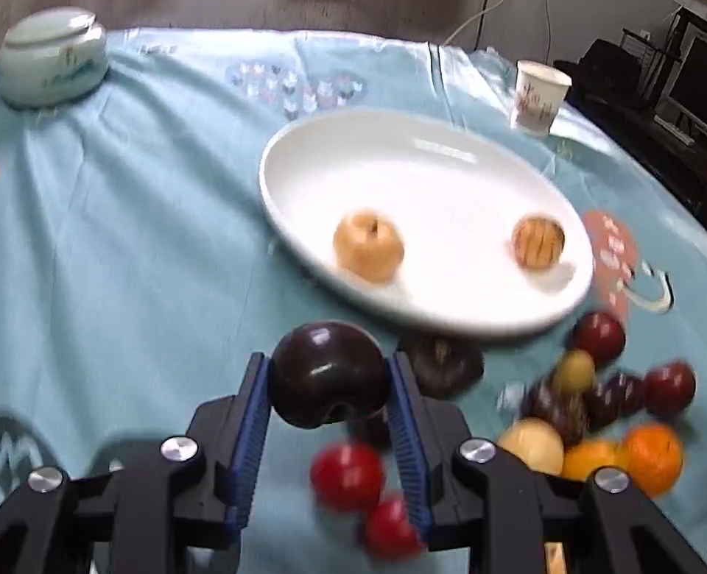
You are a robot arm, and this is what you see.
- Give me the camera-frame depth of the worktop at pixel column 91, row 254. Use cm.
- 25.5 centimetres
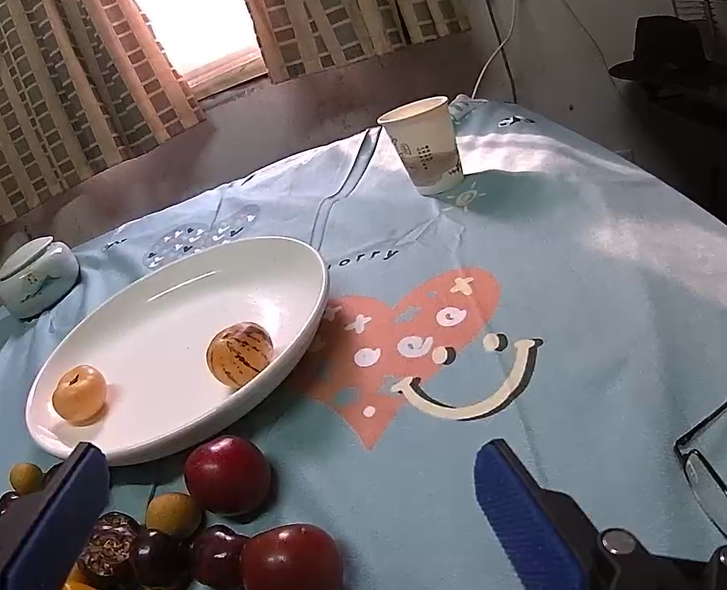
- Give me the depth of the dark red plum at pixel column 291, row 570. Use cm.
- 14.2 centimetres
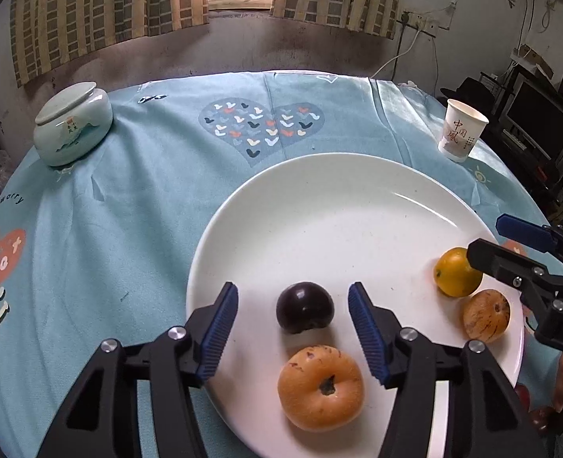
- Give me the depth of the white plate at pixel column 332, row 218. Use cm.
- 19.8 centimetres
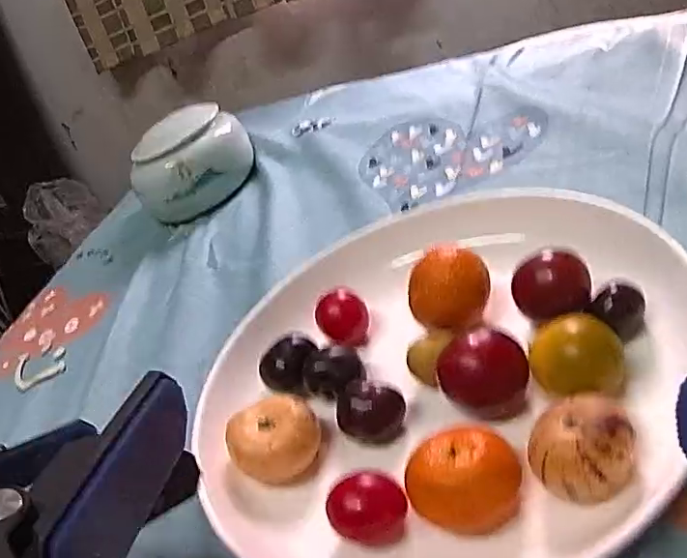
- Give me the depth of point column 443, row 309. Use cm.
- 29.3 centimetres
